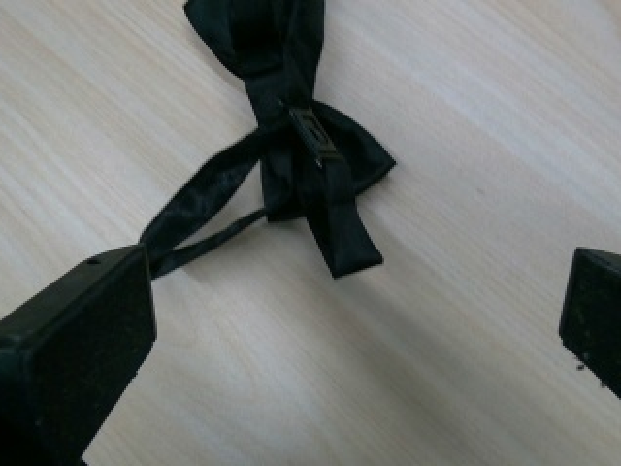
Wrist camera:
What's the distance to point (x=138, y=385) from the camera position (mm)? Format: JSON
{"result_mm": 159}
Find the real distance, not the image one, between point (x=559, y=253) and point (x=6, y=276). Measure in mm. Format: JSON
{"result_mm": 208}
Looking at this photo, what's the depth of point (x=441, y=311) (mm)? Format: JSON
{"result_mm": 148}
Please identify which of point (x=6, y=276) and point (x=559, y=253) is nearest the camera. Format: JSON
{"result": "point (x=559, y=253)"}
